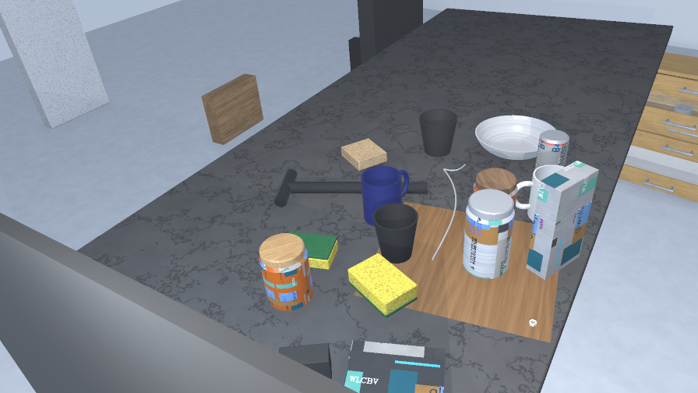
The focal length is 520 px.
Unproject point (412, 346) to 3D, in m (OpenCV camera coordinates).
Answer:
(0.090, 0.213, 0.730)

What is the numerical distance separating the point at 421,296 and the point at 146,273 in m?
0.499

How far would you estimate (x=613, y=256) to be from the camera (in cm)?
178.6

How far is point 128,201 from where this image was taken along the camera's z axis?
7.600 ft

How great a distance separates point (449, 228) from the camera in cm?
97.3

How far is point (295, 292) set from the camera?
0.810m

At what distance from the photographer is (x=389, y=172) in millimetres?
1007

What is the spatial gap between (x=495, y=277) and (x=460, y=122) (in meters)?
0.588

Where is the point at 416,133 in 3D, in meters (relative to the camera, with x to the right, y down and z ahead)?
(0.170, -0.159, 1.303)

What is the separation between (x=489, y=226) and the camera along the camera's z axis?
791mm

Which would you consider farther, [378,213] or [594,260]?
[594,260]

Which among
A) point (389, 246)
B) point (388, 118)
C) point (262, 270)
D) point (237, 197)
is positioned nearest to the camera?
point (262, 270)

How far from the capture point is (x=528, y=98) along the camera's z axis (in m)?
1.422

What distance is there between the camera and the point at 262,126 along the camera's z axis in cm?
284.4

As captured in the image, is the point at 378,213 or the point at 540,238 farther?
the point at 378,213

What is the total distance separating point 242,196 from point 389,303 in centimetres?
47.3

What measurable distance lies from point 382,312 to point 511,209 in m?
0.254

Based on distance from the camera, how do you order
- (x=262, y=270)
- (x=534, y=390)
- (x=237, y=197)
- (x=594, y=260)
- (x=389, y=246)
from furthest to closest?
(x=594, y=260)
(x=237, y=197)
(x=389, y=246)
(x=262, y=270)
(x=534, y=390)

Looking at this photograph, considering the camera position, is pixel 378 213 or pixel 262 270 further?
pixel 378 213

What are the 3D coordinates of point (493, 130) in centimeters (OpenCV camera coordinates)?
(34.8, -15.9, 124.1)

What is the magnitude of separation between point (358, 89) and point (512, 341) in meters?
0.999

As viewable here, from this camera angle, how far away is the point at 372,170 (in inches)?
39.58

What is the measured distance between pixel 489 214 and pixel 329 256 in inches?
11.23
